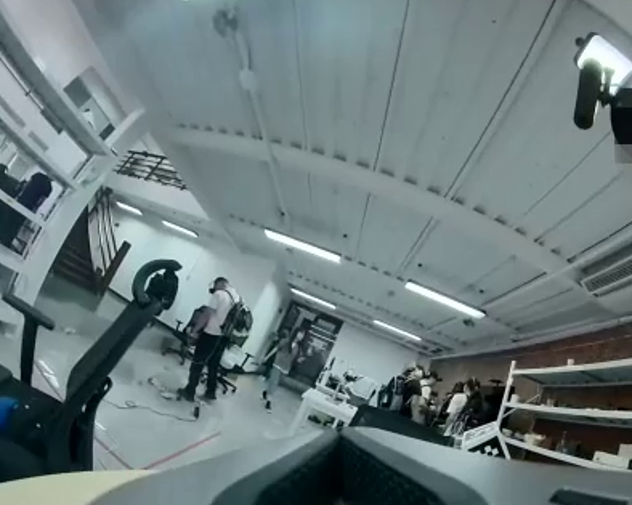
sensor-to-point at 214,388 distance ... 2.76 m.
camera range gap the point at 161,254 over the point at 388,92 ... 2.90 m.
the point at 542,327 camera depth ... 2.89 m.
distance camera to the point at 470,298 ... 3.40 m.
